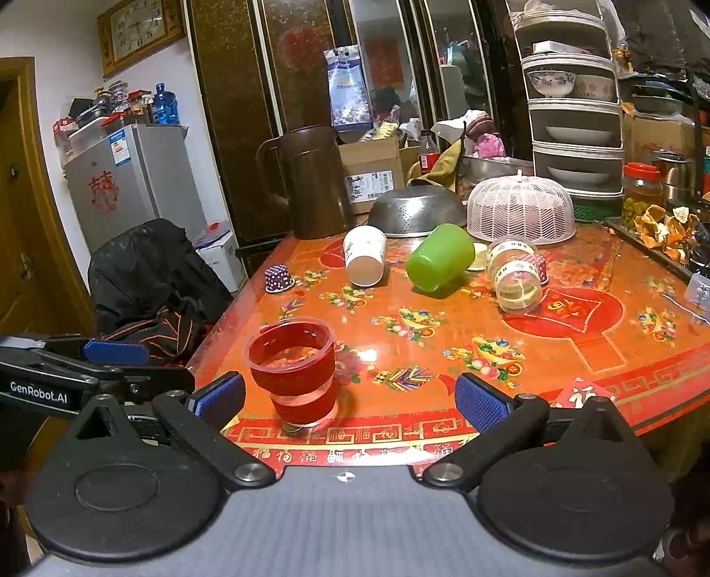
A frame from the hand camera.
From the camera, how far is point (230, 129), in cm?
Close to 116.1 cm.

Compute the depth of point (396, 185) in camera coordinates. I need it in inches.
32.3 in, roughly.

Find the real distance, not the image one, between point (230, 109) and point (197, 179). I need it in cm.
roughly 73.5 cm

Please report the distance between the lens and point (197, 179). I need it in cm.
Estimated at 172.4 cm.

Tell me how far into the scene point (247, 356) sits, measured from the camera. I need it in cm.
Its depth is about 24.1 cm.

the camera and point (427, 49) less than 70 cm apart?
no

